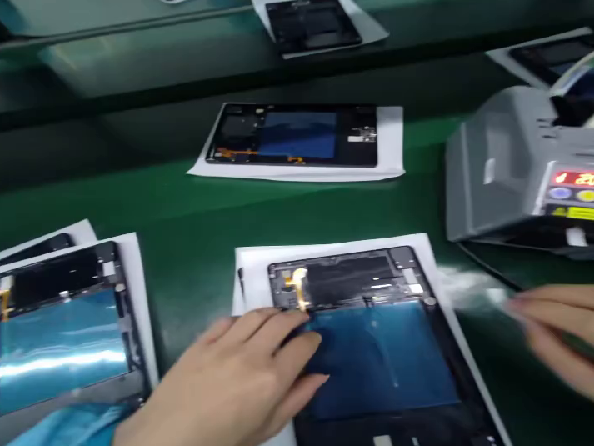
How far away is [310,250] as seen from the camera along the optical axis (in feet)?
0.95

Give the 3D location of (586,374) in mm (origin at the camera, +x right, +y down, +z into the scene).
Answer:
(158, 110, 140)

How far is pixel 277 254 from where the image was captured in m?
0.29

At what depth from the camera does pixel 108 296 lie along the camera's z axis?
0.912 ft

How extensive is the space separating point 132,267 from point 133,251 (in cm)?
2.6

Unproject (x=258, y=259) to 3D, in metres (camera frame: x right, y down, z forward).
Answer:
(-0.041, 0.052, 0.288)

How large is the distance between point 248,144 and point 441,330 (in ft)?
1.26

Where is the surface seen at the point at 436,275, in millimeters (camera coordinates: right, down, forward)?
(144, 72, 273)

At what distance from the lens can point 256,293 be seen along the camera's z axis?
270 millimetres

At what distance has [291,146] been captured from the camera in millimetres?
395

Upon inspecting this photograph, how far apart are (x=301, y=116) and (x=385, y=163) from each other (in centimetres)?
16.9

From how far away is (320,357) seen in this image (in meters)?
0.24

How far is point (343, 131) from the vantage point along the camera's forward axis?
1.319ft

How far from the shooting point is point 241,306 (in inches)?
10.44

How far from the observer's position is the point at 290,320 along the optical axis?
194mm
